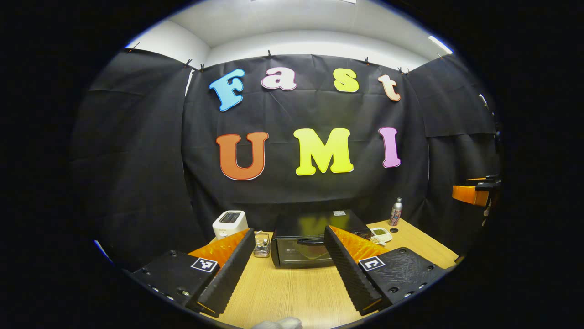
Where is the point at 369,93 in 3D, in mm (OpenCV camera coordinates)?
(528, -557, 756)

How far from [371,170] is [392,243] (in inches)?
19.66

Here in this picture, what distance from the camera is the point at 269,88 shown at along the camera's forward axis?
762 mm

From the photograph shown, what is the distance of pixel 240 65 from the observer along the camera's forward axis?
2.428 feet

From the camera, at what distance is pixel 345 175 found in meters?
0.788

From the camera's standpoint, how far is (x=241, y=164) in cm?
78.5

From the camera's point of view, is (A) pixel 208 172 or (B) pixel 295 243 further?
(A) pixel 208 172

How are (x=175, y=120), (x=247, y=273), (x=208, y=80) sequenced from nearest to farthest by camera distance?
(x=247, y=273), (x=175, y=120), (x=208, y=80)

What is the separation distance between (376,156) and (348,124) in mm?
282

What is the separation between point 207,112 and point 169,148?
1.147 feet

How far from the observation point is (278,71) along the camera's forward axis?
75.1 cm

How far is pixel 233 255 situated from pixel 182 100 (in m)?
1.007

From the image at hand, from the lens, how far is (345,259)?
80mm

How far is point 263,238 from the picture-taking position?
0.604 meters

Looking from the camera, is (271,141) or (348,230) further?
(271,141)

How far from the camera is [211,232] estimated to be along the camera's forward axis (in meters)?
0.772

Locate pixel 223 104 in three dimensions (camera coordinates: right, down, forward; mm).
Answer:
(-420, -442, 766)
